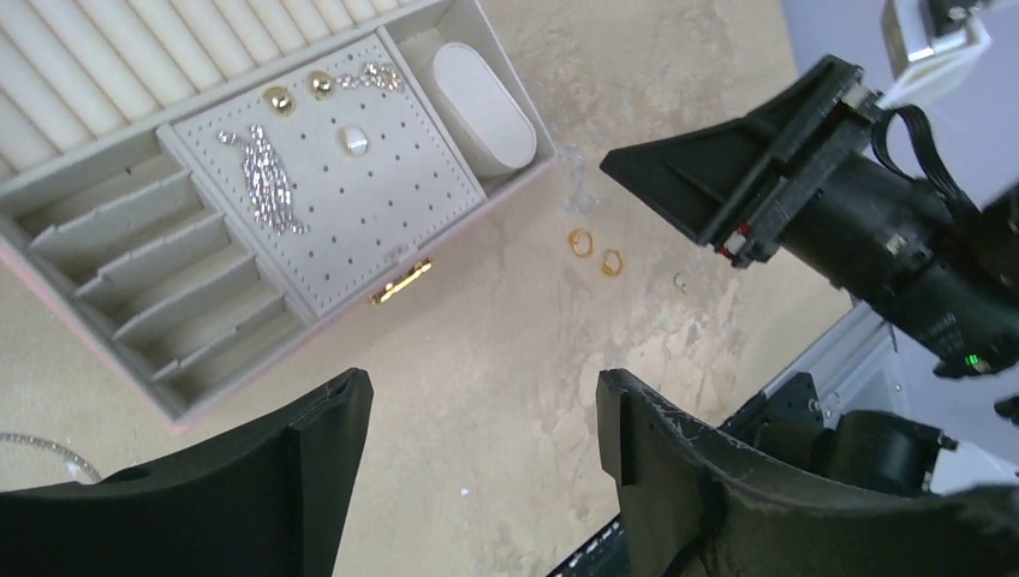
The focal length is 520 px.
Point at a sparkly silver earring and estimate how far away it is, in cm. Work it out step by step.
Position in the image: (267, 179)
Endpoints: (244, 139), (288, 231)
Size in pixels = √((288 − 244)² + (231 − 139)²) = 102 px
Actual size ≈ 4.2 cm
Depth = focal length × actual size ÷ size in pixels = 520 × 4.2 ÷ 102 = 21.4 cm
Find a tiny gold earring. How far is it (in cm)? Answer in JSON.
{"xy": [278, 96], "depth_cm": 22.2}
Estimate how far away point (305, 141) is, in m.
0.23
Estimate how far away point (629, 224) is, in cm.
43.1
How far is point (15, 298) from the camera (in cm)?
23.3
